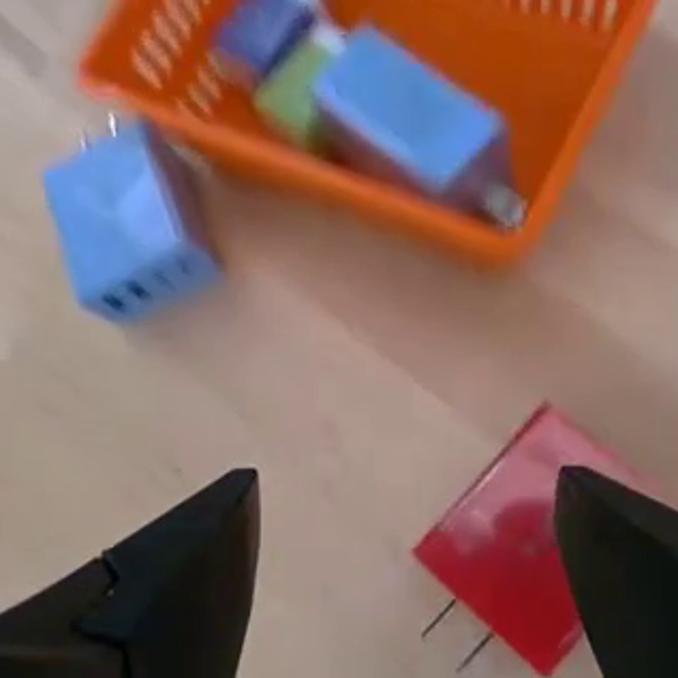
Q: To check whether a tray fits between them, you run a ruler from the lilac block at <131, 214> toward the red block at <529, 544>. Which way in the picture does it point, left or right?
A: right
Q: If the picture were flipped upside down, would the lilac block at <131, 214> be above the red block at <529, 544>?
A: no
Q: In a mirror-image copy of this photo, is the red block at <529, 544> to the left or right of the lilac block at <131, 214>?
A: left
